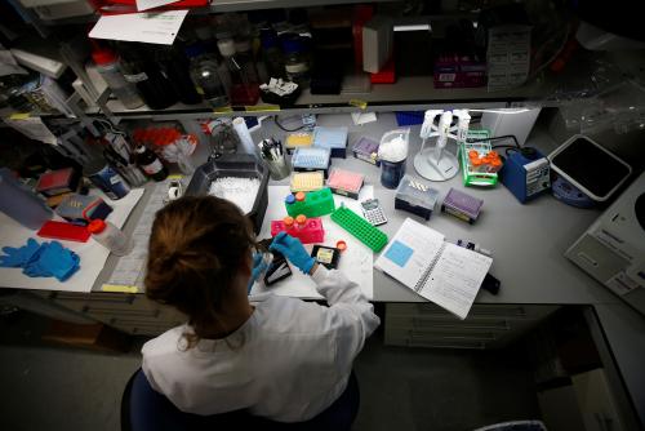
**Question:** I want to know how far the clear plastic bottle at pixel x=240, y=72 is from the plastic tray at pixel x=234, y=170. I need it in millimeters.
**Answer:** around 352mm

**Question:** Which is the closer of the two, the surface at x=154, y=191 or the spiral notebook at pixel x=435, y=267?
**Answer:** the spiral notebook at pixel x=435, y=267

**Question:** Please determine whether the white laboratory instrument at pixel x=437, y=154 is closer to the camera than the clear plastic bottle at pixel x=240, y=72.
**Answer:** no

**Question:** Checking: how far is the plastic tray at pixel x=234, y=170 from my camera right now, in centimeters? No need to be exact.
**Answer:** around 133cm

